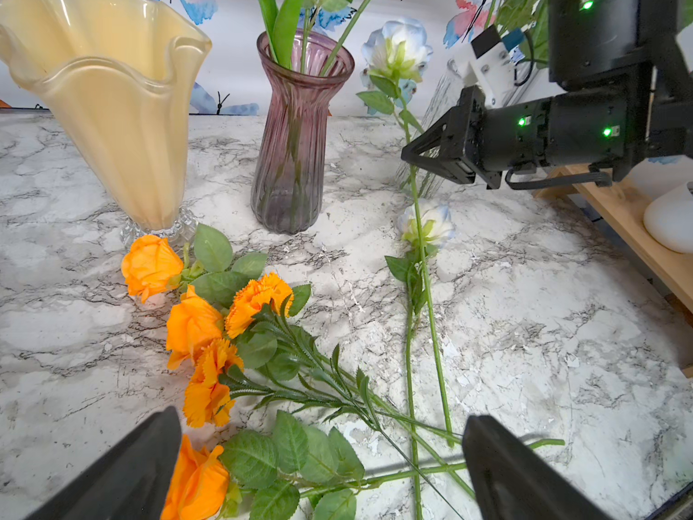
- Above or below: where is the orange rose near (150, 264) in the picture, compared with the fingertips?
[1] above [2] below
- 1
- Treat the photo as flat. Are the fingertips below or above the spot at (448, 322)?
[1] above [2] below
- 2
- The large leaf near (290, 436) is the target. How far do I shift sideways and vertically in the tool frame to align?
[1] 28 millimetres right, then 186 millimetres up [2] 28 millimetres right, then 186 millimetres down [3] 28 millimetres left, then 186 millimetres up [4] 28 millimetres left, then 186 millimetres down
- 4
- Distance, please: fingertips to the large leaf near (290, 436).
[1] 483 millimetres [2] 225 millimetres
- 2
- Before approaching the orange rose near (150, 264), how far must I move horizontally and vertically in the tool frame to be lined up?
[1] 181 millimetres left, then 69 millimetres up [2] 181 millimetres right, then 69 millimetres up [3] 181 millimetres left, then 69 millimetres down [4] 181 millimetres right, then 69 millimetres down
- 3
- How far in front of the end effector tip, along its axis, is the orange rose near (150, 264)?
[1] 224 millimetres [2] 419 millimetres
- 1
